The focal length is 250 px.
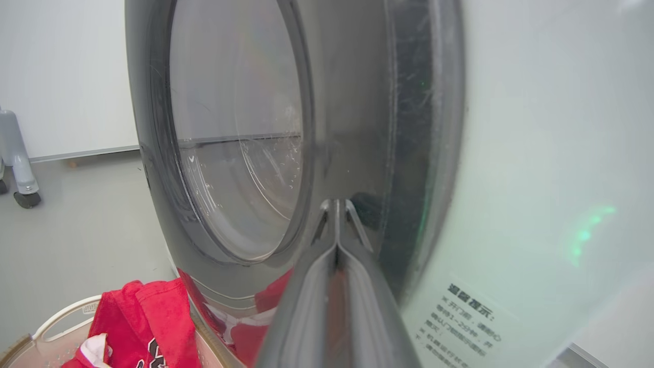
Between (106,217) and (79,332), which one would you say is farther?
(106,217)

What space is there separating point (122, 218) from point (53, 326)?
518 mm

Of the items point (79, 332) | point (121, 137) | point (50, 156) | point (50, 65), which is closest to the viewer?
point (79, 332)

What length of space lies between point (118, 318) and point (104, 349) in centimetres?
4.4

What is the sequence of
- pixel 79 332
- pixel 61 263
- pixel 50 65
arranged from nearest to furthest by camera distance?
pixel 79 332
pixel 61 263
pixel 50 65

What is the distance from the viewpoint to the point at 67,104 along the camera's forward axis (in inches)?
31.62

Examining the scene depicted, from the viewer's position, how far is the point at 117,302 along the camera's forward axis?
375 mm

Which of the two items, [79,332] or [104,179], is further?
[104,179]

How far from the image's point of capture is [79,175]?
2.940ft

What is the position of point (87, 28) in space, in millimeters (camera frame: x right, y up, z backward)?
(-765, 551, -756)

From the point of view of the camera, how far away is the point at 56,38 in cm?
71.4

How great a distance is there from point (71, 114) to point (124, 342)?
884mm

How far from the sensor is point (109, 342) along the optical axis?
36.6 cm

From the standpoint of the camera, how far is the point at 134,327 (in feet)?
1.254

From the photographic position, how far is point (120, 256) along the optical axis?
633mm

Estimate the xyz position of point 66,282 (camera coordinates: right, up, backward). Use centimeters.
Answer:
(-58.2, -18.2, -53.4)

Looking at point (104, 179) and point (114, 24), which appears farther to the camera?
point (104, 179)

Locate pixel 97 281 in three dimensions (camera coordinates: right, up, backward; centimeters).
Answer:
(-52.7, -18.3, -55.7)

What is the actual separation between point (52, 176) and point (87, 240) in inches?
17.16

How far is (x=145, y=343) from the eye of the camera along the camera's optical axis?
386 mm

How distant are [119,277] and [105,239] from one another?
164 mm

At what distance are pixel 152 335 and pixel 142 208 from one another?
1.887ft

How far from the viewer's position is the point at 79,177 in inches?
34.85
